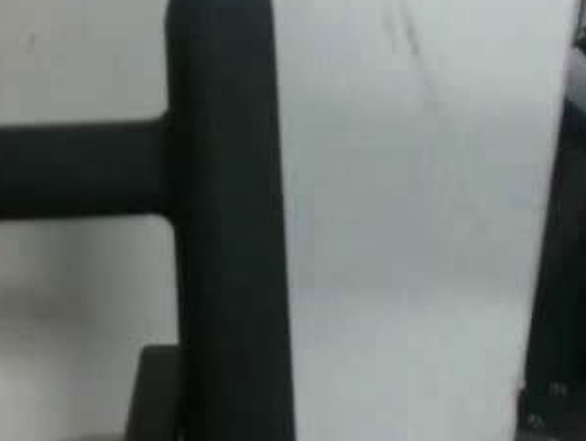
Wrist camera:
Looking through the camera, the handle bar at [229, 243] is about 127 millimeters away.
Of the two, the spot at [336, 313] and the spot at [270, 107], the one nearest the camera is the spot at [270, 107].
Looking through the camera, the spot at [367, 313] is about 243 millimeters away.
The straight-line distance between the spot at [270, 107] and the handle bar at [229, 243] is 16 millimeters.
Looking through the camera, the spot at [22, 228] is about 233 millimeters away.
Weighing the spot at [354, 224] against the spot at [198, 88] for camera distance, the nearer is the spot at [198, 88].
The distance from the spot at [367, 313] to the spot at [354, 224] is 19 millimeters.
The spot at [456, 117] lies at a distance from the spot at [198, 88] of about 127 millimeters.
